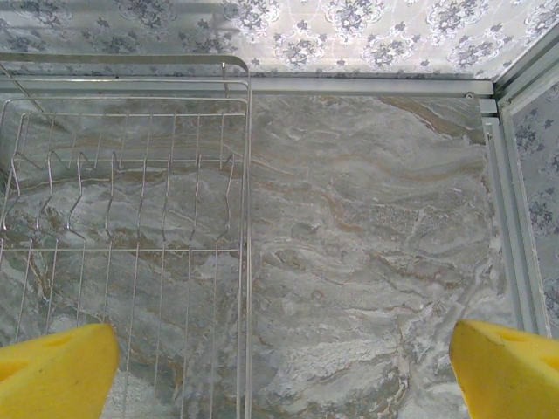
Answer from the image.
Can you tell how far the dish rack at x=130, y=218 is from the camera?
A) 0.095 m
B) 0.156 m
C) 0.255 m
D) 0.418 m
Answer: D)
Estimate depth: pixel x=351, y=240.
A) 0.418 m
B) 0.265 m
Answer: A)
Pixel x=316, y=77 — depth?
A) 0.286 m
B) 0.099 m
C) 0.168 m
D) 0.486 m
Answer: D)
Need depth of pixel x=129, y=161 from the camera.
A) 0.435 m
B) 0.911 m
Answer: A)
